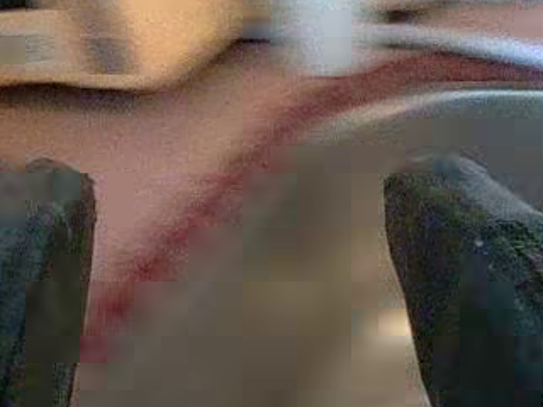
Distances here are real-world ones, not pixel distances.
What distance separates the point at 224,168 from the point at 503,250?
22.6 cm

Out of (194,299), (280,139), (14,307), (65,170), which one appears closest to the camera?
(14,307)

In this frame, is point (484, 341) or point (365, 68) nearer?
point (484, 341)

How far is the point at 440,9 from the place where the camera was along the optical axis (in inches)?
15.19

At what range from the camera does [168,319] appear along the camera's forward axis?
22.9cm

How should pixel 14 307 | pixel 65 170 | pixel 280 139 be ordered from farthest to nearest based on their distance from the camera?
pixel 280 139 → pixel 65 170 → pixel 14 307

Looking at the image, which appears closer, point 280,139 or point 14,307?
point 14,307

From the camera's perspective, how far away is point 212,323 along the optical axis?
0.800 feet

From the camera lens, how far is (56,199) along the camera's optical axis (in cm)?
8.2

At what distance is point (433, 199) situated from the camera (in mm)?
90

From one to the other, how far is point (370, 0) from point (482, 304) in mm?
253

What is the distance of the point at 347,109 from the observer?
323 millimetres

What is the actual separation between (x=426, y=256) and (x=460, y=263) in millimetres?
11

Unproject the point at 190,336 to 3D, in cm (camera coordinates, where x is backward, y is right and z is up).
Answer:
(-23.3, -2.8, -4.4)

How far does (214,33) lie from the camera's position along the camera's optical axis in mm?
314

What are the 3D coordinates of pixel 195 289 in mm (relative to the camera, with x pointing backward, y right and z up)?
(-240, -27, -29)

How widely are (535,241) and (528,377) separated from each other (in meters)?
0.015

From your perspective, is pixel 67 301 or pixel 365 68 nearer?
pixel 67 301

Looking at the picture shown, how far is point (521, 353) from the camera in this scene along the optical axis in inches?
2.74

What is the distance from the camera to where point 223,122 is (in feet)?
1.078

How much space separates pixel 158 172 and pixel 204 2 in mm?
80

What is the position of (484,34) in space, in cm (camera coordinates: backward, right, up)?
(-36.1, 10.8, 8.7)
